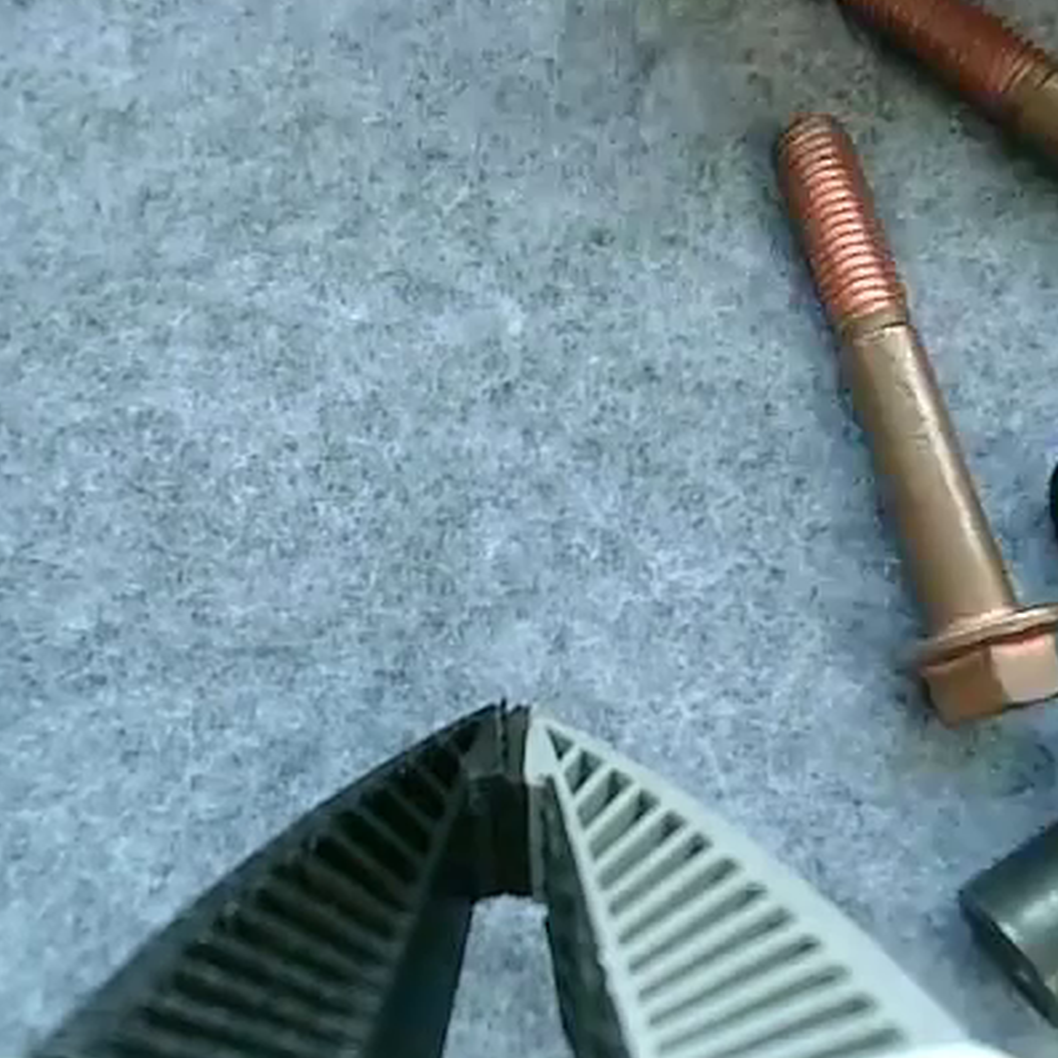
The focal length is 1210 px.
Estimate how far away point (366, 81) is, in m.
0.143
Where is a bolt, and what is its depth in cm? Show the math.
Pixel: (918, 451)
Edge pixels: (846, 135), (1008, 707)
Size in the image = sqrt((1008 - 846)**2 + (707 - 135)**2) = 594 px
Actual size ~ 6.6 cm
Distance = focal length * actual size / size in the image = 1210 * 6.6 / 594 = 13.4 cm
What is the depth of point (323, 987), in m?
0.087
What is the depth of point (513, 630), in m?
0.135
